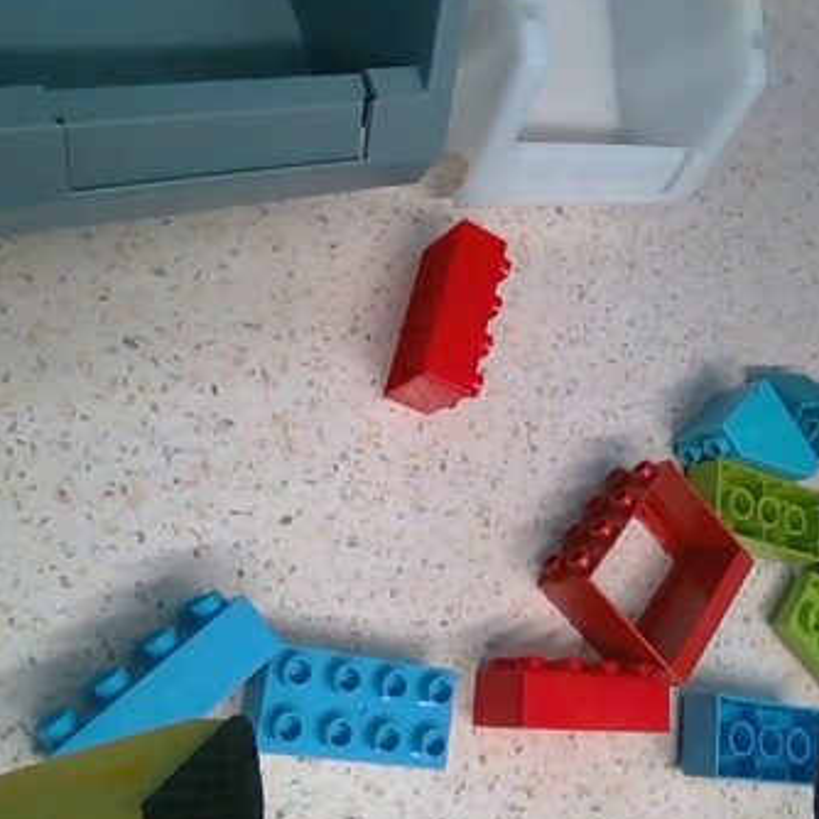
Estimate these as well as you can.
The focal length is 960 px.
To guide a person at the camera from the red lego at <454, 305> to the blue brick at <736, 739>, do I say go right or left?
right
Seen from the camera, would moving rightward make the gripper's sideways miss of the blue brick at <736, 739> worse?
no
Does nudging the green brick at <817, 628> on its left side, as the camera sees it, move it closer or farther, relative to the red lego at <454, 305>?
farther
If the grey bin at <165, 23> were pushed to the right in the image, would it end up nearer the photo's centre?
yes
